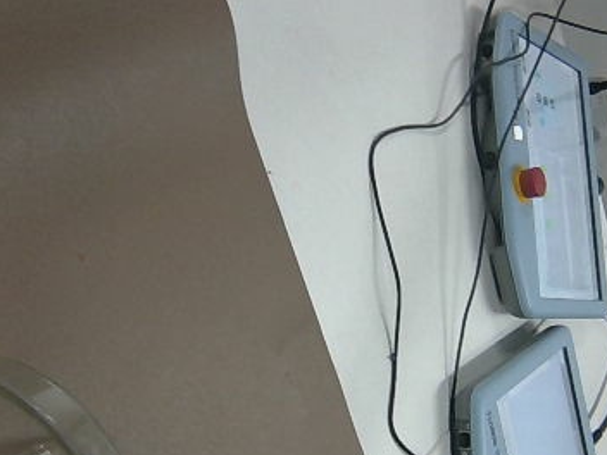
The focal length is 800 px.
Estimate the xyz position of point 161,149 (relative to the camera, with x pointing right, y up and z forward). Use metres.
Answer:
(-0.059, 0.033, 0.338)

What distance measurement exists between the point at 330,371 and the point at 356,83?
294 mm

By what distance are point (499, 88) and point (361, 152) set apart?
19.6cm

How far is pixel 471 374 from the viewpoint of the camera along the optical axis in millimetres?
697

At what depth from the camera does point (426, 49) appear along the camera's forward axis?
0.716 metres

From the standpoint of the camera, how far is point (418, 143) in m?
0.685

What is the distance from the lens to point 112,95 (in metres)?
0.323

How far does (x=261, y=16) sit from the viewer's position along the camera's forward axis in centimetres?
55.5

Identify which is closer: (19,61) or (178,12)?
(19,61)

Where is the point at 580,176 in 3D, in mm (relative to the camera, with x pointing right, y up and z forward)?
(294, 53, 860)

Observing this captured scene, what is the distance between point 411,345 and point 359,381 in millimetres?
74

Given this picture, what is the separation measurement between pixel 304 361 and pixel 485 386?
0.325 meters

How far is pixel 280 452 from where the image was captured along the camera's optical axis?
36.6 cm

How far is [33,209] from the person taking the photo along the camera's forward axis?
0.290 metres

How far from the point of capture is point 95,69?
319 mm

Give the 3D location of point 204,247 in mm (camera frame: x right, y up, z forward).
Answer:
(-43, -9, 349)

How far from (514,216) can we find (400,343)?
182 millimetres

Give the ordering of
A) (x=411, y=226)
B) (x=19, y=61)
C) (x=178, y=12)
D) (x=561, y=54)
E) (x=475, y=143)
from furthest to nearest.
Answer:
(x=561, y=54), (x=475, y=143), (x=411, y=226), (x=178, y=12), (x=19, y=61)

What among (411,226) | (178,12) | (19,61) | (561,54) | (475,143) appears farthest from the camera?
(561,54)

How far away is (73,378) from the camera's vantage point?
0.956 ft

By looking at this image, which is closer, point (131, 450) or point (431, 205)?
point (131, 450)

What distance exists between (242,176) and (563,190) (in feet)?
1.764

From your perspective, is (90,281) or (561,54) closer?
(90,281)
